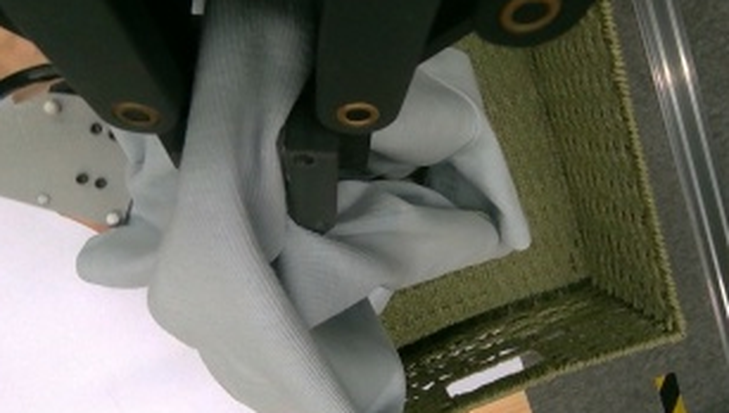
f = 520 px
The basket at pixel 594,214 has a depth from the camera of 436 mm.
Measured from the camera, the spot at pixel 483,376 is 478 mm away.
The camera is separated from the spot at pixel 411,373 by 426 mm.
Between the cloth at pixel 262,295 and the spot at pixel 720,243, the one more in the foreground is the cloth at pixel 262,295.
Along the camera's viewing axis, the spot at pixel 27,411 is 431 mm out.
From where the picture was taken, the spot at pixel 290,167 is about 85 mm away.
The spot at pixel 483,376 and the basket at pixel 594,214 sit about 175 mm from each other.
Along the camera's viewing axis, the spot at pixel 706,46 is 1195 mm out.
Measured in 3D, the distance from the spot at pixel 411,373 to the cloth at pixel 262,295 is 367 mm.
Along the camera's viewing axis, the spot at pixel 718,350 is 1259 mm out.
